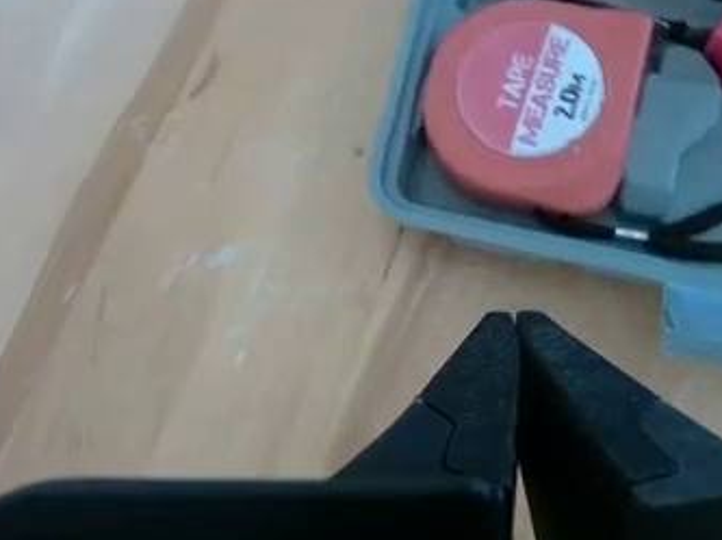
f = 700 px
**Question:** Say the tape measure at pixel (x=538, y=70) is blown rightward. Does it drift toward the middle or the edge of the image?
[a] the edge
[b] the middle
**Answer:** [a]

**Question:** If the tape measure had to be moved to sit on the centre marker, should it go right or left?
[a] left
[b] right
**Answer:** [a]

